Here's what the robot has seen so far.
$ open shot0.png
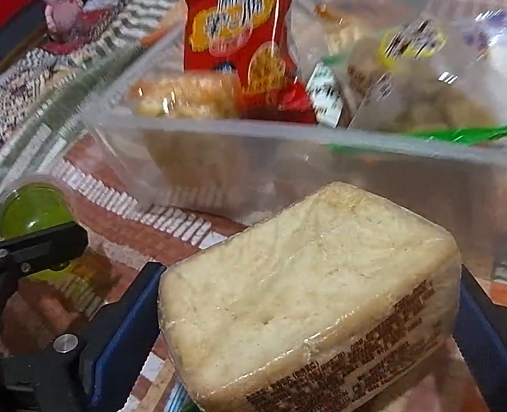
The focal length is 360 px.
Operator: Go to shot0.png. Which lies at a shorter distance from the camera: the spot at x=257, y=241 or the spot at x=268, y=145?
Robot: The spot at x=257, y=241
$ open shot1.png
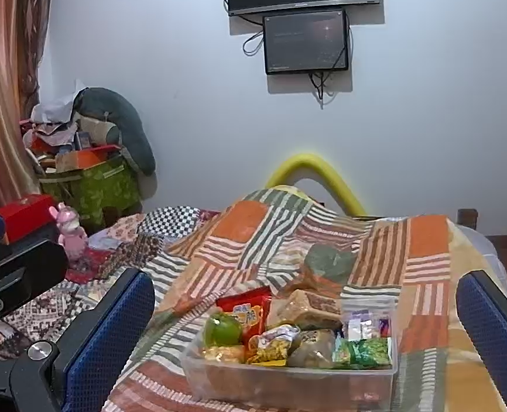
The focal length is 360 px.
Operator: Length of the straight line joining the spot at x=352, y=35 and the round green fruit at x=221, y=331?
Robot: ~150.9 cm
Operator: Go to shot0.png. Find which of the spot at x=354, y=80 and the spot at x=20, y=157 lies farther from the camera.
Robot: The spot at x=20, y=157
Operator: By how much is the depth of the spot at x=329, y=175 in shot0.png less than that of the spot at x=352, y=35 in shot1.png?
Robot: 136.5 cm
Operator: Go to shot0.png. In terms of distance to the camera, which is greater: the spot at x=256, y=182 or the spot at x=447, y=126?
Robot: The spot at x=256, y=182
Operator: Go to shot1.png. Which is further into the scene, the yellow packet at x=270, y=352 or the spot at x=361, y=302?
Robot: The spot at x=361, y=302
